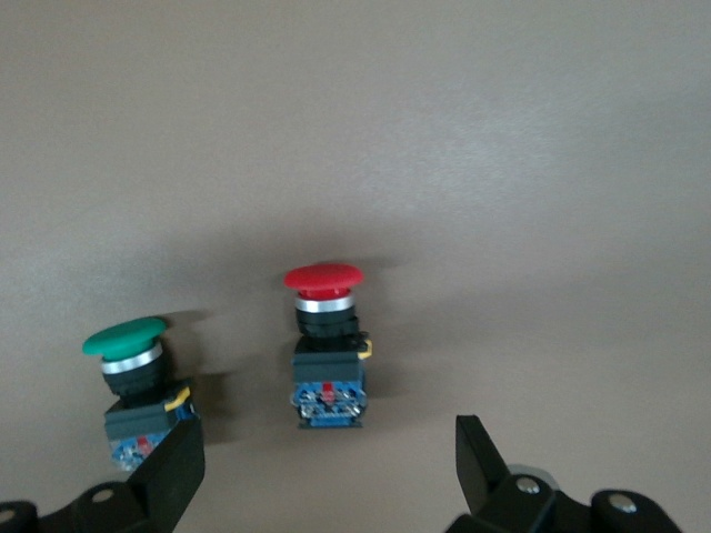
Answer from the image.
Explaining to a person looking back at the camera: is the red button at x=317, y=282 on their left or right relative to the green-capped button at x=127, y=339?

Left.

If the photo were rotated 180 degrees, would the green-capped button at x=127, y=339 be to the right or left of the red button at x=317, y=282?

Right.

